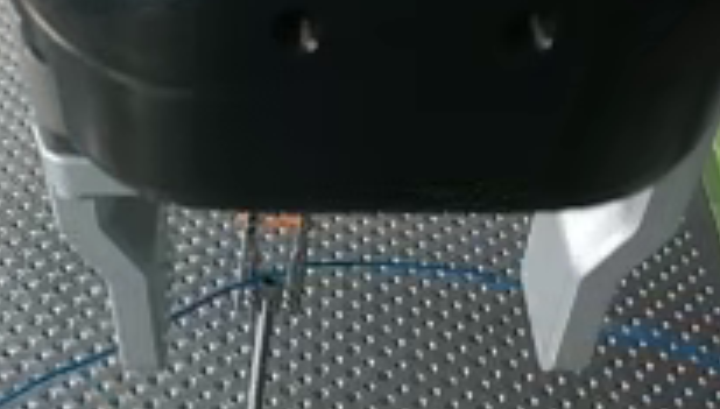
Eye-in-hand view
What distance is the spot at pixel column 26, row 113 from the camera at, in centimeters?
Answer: 81.5 cm
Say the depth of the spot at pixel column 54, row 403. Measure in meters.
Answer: 0.593 m
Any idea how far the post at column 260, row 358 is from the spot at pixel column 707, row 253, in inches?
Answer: 15.5 in
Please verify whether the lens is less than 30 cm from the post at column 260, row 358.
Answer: No
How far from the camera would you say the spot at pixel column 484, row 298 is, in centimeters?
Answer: 72.0 cm
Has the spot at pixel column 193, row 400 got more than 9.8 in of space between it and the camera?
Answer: Yes
